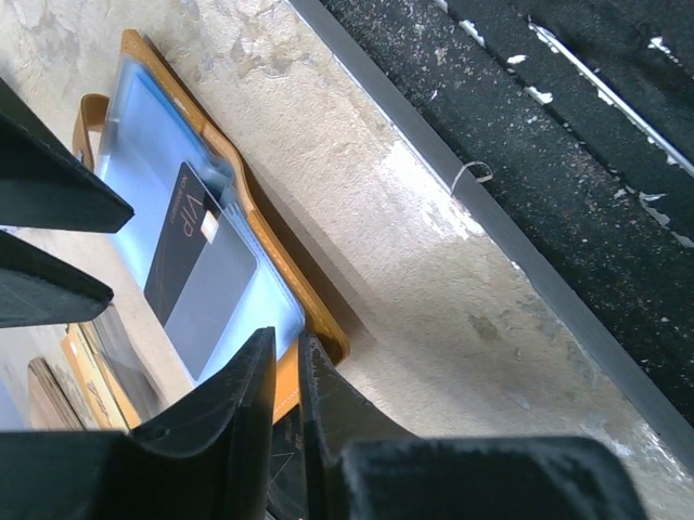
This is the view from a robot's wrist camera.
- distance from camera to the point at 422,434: 15.3 centimeters
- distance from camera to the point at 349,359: 16.5 centimeters
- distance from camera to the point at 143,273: 21.4 centimeters
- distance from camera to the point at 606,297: 12.4 centimeters
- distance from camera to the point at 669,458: 10.9 centimeters
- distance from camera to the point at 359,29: 14.6 centimeters
